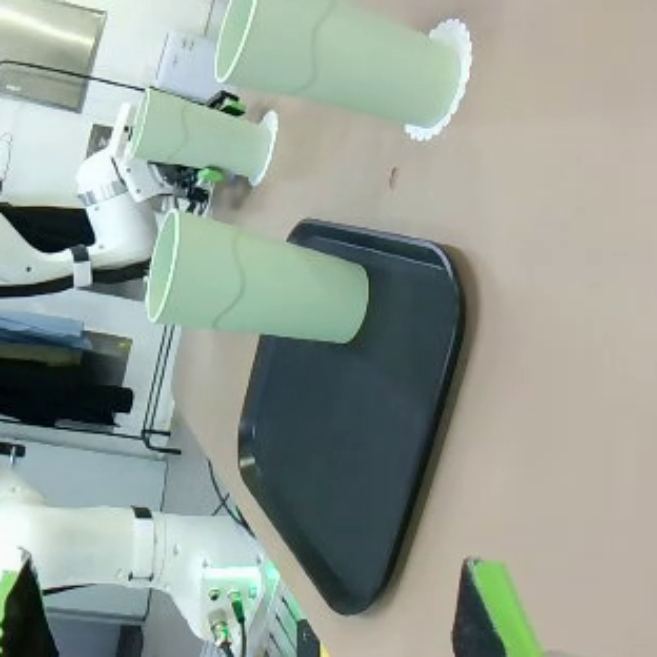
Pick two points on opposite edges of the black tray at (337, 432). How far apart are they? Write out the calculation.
Actual size ~ 26.4 cm
Edge pixels: (301, 562), (389, 235)
Apparent size = sqrt((389 - 301)**2 + (562 - 235)**2) = 339 px
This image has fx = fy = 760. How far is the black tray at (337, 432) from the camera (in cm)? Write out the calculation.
Depth = focal length * actual size / apparent size = 760 * 26.4 / 339 = 59.2 cm
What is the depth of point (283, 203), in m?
0.81
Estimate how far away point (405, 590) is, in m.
0.47
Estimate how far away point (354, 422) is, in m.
0.57
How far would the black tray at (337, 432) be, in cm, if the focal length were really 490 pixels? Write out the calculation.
Depth = focal length * actual size / apparent size = 490 * 26.4 / 339 = 38.2 cm
